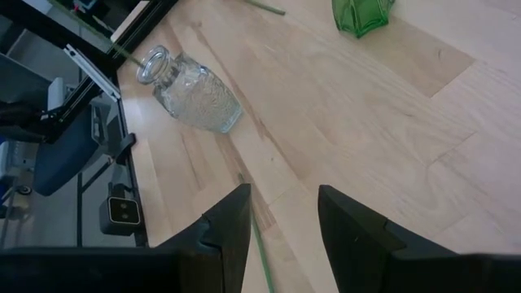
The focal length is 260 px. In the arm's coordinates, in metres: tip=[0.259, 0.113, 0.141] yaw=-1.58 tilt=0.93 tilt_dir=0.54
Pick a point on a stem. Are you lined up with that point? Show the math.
Stem: at (259, 245)
Going straight down, the gripper lands at: (375, 225)
Offset right in the picture ≈ -0.117 m
Offset up in the picture ≈ -0.013 m
Picture right, in the arm's axes = (cos(yaw), sin(yaw)) = (cos(-1.58), sin(-1.58)) = (-0.009, -1.000)
Picture up, in the arm's axes = (-sin(yaw), cos(yaw)) = (1.000, -0.009)
Move = offset right × picture right + offset up × picture up = -0.117 × (-0.009, -1.000) + (-0.013) × (1.000, -0.009) = (-0.012, 0.117) m
Target = tip + move = (0.259, 0.113) + (-0.012, 0.117) = (0.247, 0.230) m
Length of the move = √((-0.012)² + 0.117²) = 0.118 m
Lined up (within 0.02 m)? 0.118 ≥ 0.02, so no
